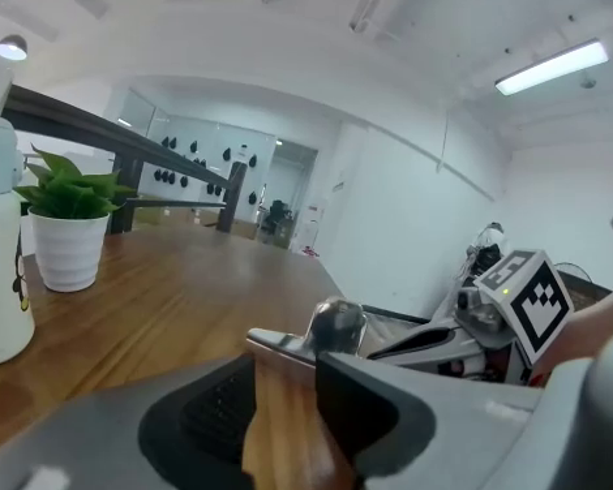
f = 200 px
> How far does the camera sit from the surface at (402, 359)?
~0.5 ft
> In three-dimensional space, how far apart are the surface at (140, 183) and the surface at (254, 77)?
~11.2 ft
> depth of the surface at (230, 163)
~11.9 ft
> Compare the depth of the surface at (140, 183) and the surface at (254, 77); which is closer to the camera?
the surface at (254, 77)
